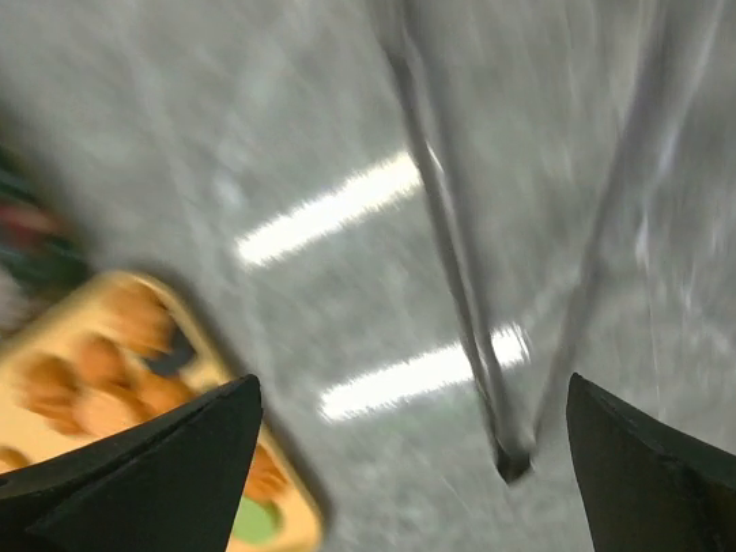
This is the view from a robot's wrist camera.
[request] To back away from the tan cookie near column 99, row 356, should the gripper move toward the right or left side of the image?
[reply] Right
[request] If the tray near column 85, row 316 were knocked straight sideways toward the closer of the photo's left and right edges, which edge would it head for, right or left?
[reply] Left
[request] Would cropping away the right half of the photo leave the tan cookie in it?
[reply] Yes
